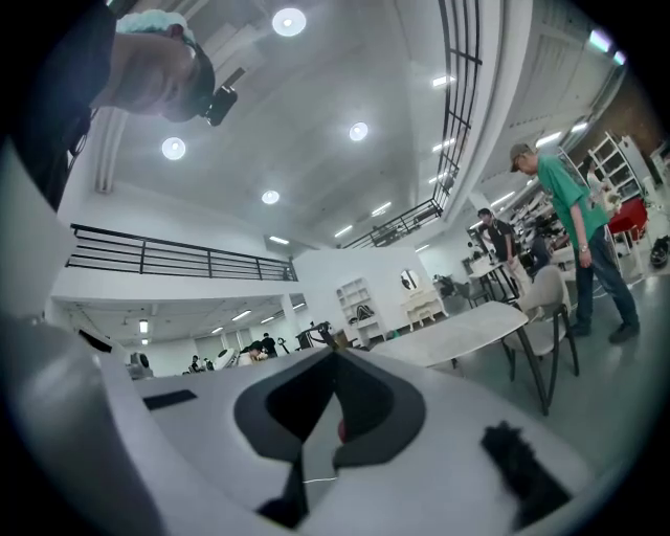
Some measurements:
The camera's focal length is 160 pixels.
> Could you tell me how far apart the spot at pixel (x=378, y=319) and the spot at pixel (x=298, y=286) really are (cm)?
In the real scene, the spot at pixel (x=378, y=319) and the spot at pixel (x=298, y=286) are separated by 273.2 cm, point to point.
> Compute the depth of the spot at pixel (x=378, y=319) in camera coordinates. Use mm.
Looking through the camera, the spot at pixel (x=378, y=319) is about 4072 mm away.
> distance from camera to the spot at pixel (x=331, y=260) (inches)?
The estimated depth of the spot at pixel (x=331, y=260) from the camera is 192.3 in.
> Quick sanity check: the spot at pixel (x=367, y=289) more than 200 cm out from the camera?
Yes.
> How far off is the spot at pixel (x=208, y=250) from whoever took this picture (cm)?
The camera sees the spot at pixel (x=208, y=250) at a depth of 325.4 cm.
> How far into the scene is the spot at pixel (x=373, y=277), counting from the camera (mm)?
Seen from the camera, the spot at pixel (x=373, y=277) lies at a depth of 4350 mm.
